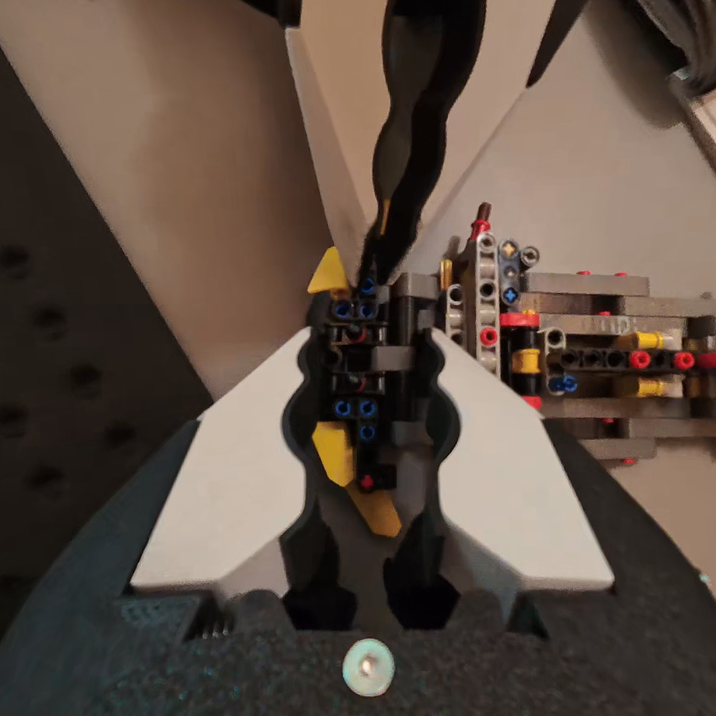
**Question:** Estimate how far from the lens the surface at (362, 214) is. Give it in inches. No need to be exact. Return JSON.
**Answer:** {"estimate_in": 5}

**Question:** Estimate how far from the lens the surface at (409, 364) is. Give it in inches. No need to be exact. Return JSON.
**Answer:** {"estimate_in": 5}

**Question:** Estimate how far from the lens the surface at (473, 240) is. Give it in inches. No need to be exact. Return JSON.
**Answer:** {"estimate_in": 6}

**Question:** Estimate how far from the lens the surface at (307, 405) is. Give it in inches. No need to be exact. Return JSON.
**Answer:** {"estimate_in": 4}

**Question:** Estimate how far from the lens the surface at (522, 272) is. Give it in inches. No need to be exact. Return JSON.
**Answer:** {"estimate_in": 6}

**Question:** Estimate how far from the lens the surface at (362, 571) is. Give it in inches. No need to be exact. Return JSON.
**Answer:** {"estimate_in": 6}

